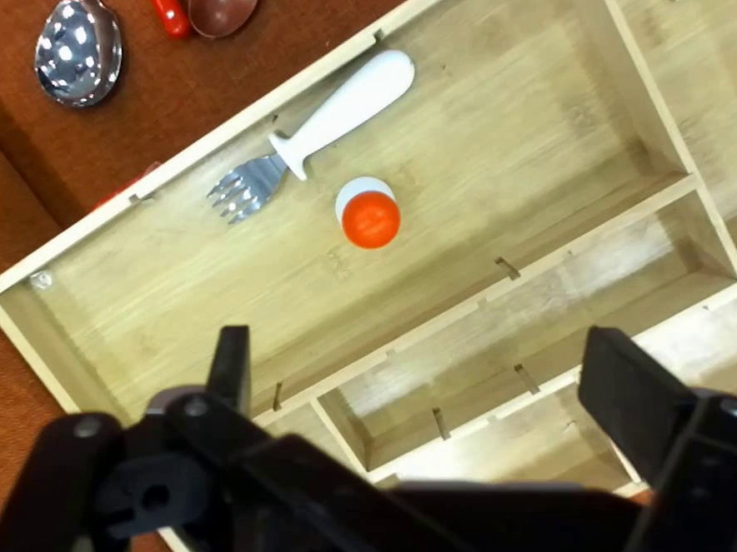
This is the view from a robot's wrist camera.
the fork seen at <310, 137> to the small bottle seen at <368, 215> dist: 6.4cm
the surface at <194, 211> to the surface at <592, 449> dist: 28.5cm
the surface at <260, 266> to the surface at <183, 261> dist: 4.8cm
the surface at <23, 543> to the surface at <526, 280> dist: 29.0cm
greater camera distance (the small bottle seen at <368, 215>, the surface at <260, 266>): The surface at <260, 266>
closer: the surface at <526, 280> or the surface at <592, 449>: The surface at <526, 280>
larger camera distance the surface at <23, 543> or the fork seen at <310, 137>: The fork seen at <310, 137>
